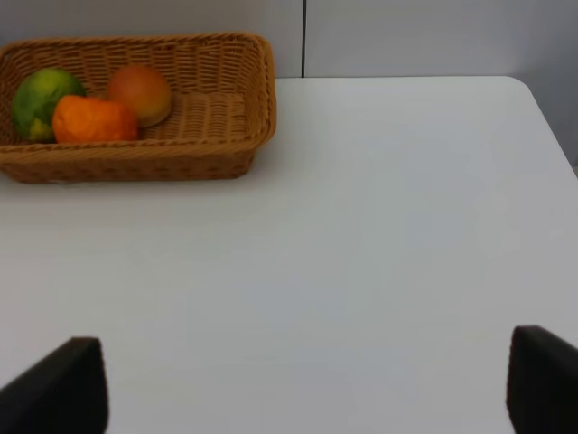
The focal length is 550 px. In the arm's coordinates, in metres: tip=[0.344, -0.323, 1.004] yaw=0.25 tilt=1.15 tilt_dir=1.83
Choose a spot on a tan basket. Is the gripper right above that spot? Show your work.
Tan basket: pixel (135, 162)
Spot straight below the gripper: below the image
Offset right in the image ≈ -0.136 m
Offset up in the image ≈ 0.326 m
Image right, in the arm's axes = (cos(yaw), sin(yaw)) = (cos(0.25), sin(0.25)) = (0.969, 0.247)
Image up, in the arm's axes = (-sin(yaw), cos(yaw)) = (-0.247, 0.969)
Move = offset right * image right + offset up * image up = -0.136 * (0.969, 0.247) + 0.326 * (-0.247, 0.969) = (-0.212, 0.282) m
Goal = tip + move = (0.344, -0.323) + (-0.212, 0.282) = (0.132, -0.041) m
Length of the move = sqrt((-0.212)^2 + 0.282^2) = 0.353 m
Lined up (within 0.02 m)? 0.353 >= 0.02, so no
